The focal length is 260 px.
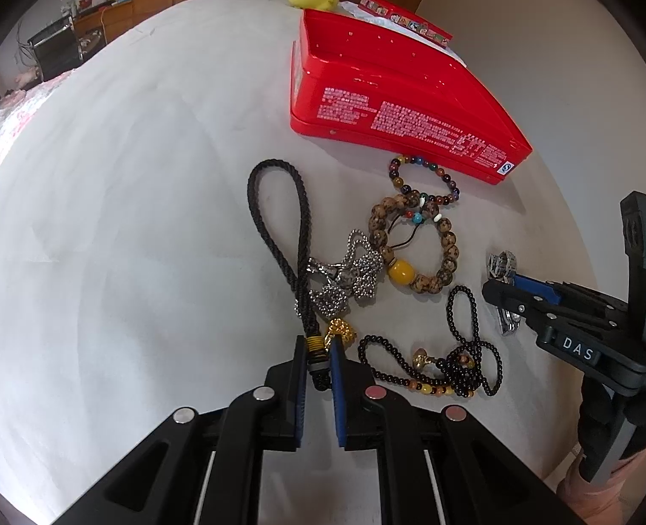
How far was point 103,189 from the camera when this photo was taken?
0.126 m

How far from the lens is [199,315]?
0.115m

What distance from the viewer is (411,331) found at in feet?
0.470

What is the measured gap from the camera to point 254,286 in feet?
0.425

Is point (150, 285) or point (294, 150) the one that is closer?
point (150, 285)

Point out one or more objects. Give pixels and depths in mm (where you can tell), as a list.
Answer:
- silver chain (352,275)
- gold charm (340,331): 129 mm
- black braided cord (273,161)

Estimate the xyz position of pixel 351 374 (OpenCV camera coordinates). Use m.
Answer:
(0.011, 0.041, 0.090)

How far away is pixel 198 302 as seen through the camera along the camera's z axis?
0.386 feet

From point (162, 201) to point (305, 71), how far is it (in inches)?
5.01

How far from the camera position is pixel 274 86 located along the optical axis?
21.3 cm

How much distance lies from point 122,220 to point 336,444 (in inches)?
6.84

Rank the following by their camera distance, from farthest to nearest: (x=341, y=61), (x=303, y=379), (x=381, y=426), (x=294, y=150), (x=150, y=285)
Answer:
(x=341, y=61) → (x=294, y=150) → (x=150, y=285) → (x=303, y=379) → (x=381, y=426)

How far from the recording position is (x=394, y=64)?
0.305 meters

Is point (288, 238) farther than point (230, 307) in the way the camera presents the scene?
Yes

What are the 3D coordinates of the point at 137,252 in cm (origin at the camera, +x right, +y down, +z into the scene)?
(-10.3, -0.7, 11.8)

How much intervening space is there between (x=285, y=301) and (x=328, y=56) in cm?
34.5

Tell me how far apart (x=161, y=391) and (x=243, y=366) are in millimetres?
44

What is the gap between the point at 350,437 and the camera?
0.209 feet
